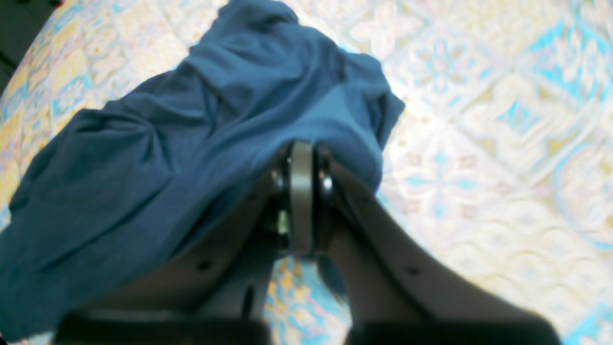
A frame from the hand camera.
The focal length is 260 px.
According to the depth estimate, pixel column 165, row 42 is 16.0 inches from the camera.
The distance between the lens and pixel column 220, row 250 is 2.5 inches.
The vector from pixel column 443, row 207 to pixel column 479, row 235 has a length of 1.3 inches.
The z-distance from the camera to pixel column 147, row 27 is 17.1 inches.
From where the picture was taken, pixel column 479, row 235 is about 8.1 inches away.
